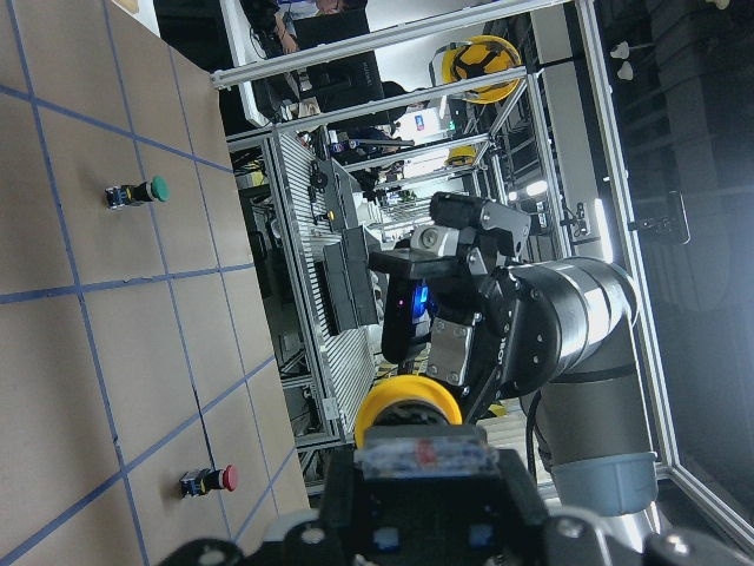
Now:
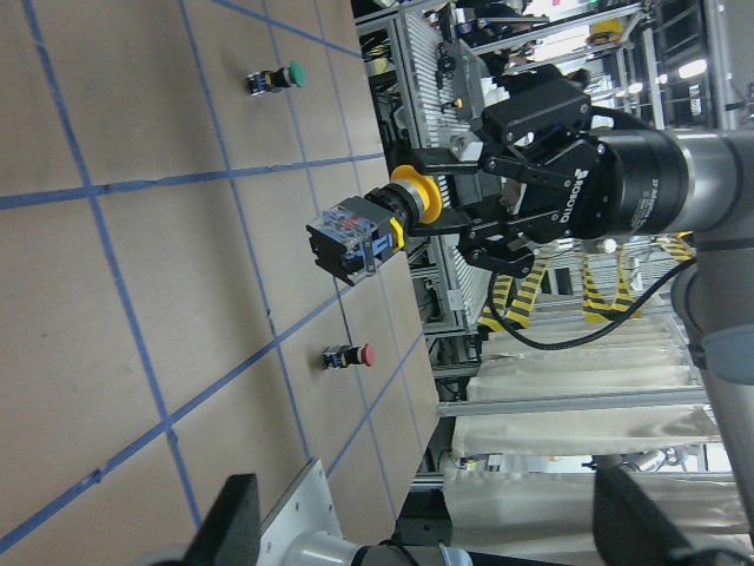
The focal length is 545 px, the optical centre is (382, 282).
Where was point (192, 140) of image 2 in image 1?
[36, 255]
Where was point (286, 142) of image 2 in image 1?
[147, 254]
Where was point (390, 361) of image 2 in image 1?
[258, 482]
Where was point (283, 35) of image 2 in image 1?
[149, 151]
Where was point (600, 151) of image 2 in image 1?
moved
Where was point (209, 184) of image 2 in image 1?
[52, 301]
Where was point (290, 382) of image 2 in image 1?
[138, 517]
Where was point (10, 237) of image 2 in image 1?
out of view
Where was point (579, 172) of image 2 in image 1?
moved
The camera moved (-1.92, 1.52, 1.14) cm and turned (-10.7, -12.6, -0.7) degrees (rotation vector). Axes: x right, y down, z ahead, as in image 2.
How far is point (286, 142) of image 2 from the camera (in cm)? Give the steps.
In image 1: (147, 254)
Lens distortion: small
Corrected for the turn = (147, 254) rotated by (10.7, 12.6, 0.7) degrees = (276, 153)
Parallax in y = 153 − 142 = 11 px
Pixels from centre = 153 − 282 = -129 px
Depth = (focal length × move down − pixels from centre × move ahead) / parallax = (545 × 1.52 − (-129) × 1.14) / 11 = (828.4 − (-147.06)) / 11 = 975.46 / 11 = 88.7 cm
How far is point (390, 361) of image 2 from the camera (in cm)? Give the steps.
In image 1: (258, 482)
Lens distortion: small
Corrected for the turn = (258, 482) rotated by (10.7, 12.6, 0.7) degrees = (382, 368)
Parallax in x = 382 − 390 = -8 px, too small to triangulate
Depth by eye ≈ 121.3 cm
